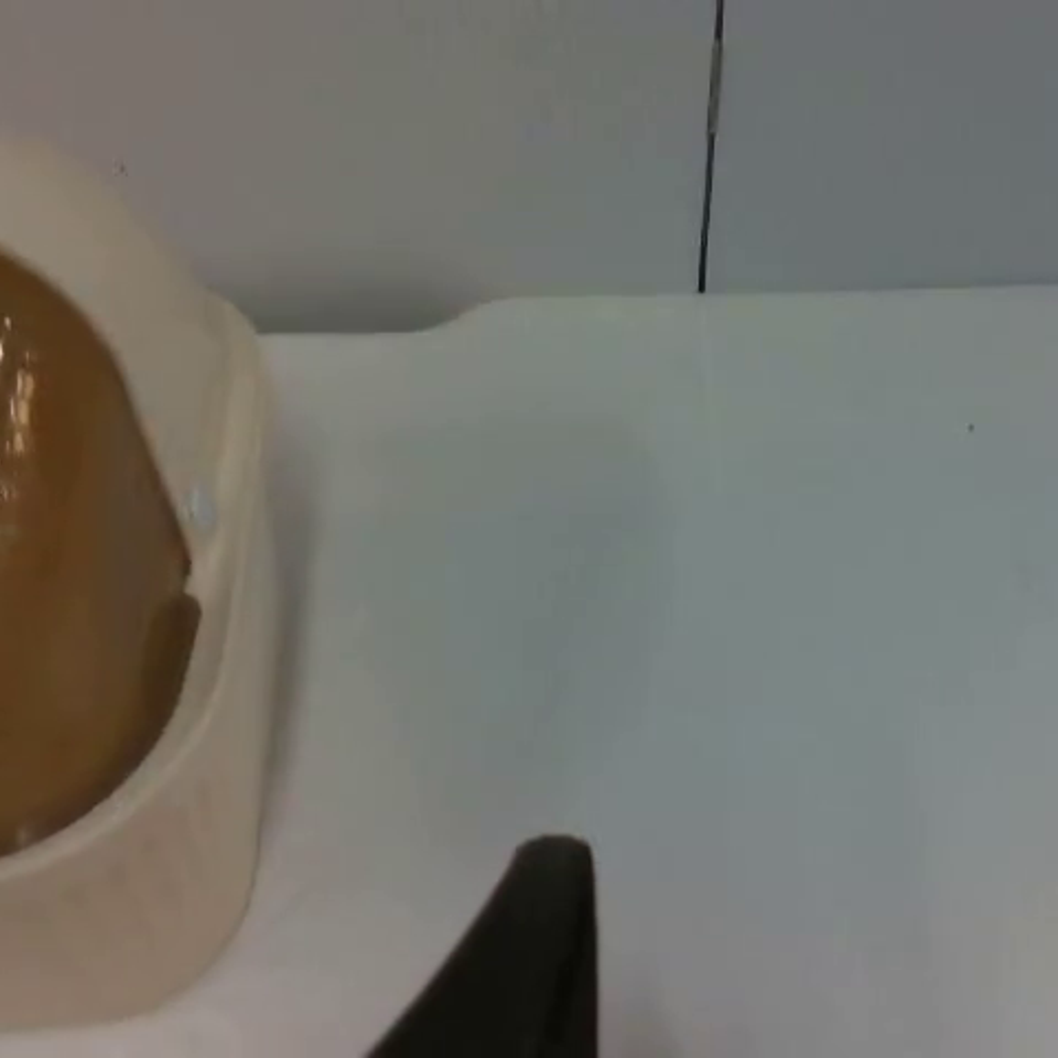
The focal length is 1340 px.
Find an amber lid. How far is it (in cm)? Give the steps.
Pixel: (71, 605)
Endpoints: (73, 307), (73, 818)
Size in the image = 818 - 307 = 511 px
Physical size: about 13.6 cm
Distance from the camera = focal length * physical size / size in the image = 1340 * 13.6 / 511 = 35.7 cm
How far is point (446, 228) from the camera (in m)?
0.69
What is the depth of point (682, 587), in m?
0.59
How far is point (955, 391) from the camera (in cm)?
68.0
